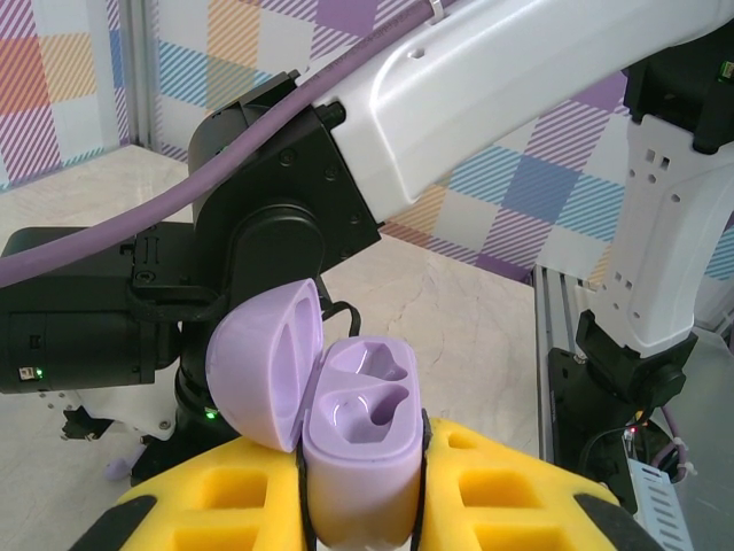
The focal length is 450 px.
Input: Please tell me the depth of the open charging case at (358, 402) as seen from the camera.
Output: Its depth is about 81 mm.
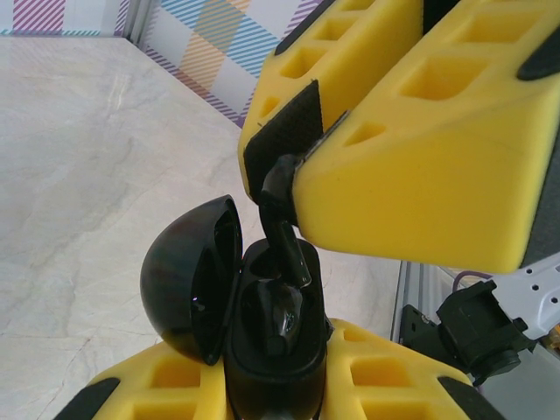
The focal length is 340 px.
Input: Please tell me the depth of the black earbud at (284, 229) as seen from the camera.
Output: Its depth is about 71 mm.
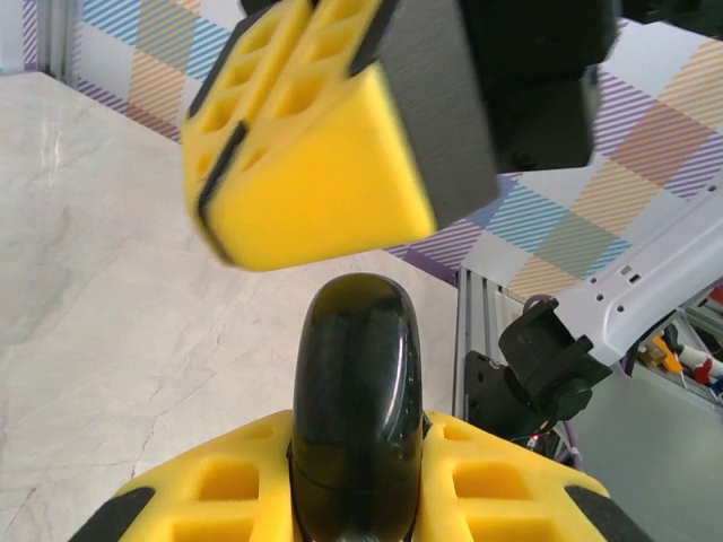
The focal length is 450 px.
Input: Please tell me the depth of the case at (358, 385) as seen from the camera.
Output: Its depth is about 62 mm.
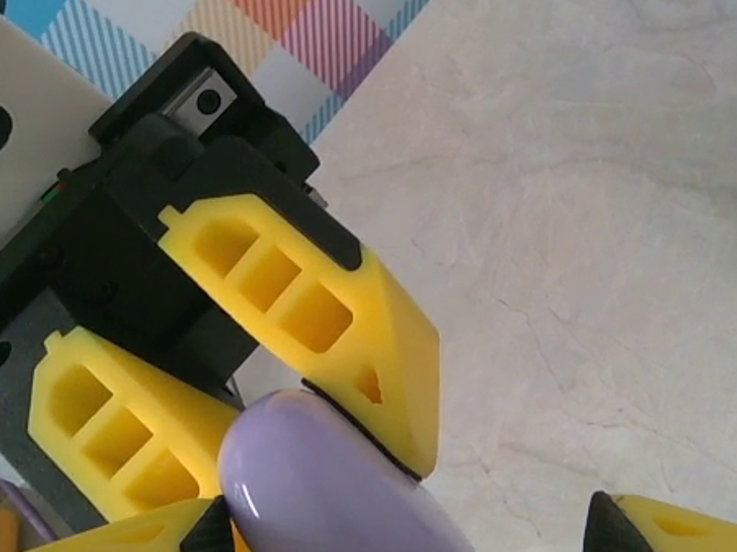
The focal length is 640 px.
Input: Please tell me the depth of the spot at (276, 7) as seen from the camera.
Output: Its depth is about 670 mm.
